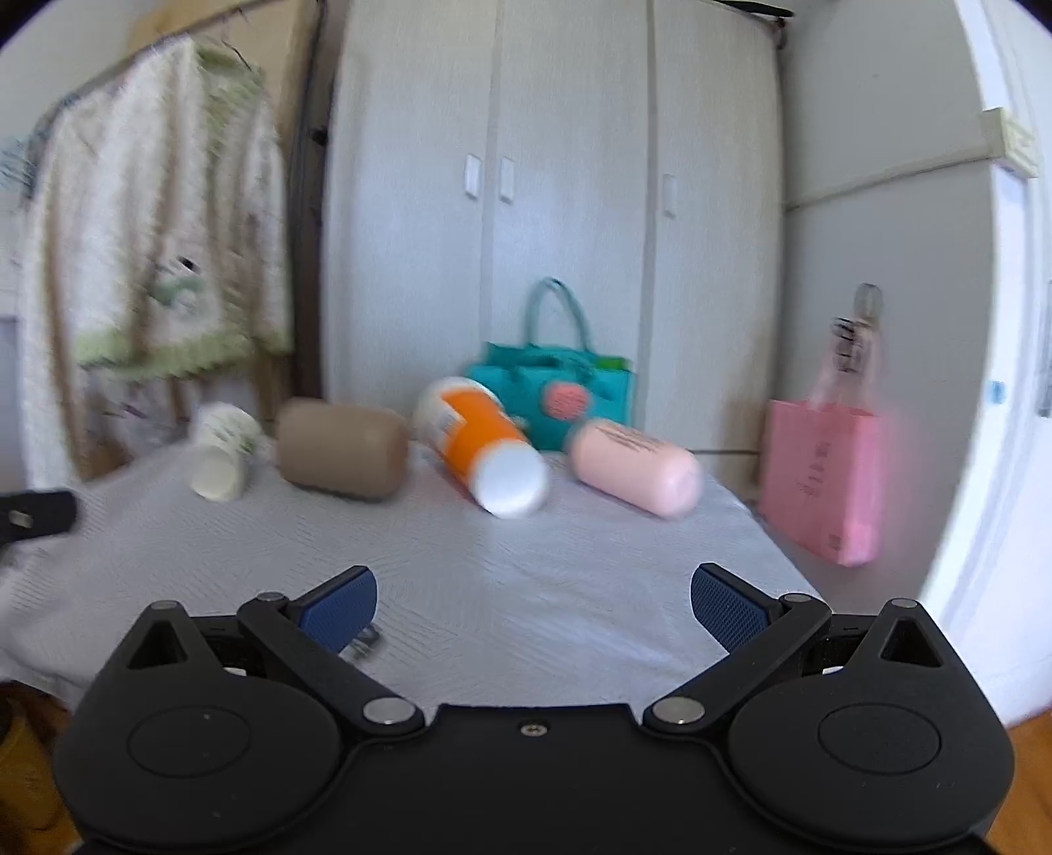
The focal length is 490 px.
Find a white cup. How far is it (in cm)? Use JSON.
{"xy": [224, 437], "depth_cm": 36.3}
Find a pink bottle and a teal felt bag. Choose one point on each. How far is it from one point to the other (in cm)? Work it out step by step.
Pink bottle: at (648, 473), depth ≈ 38.1 cm
Teal felt bag: at (546, 387), depth ≈ 83.6 cm
Gap across the image ≈ 14.9 cm
Depth gap = 83.6 - 38.1 = 45.5 cm
Distance = √(gap across the image² + depth gap²) = √(14.9² + 45.5²) = 47.9 cm
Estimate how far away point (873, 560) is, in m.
0.693
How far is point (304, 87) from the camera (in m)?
0.599
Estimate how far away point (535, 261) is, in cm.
95.7
